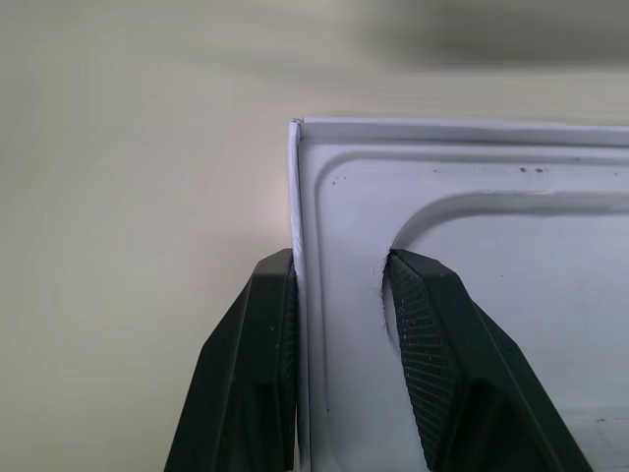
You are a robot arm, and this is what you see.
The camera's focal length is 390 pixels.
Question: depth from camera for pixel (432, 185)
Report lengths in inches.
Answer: Estimated at 4.1 in.

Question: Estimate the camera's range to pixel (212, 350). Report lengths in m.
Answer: 0.065 m, roughly.

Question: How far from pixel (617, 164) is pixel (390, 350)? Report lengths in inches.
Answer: It comes to 3.4 in.

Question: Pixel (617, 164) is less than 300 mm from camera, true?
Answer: Yes

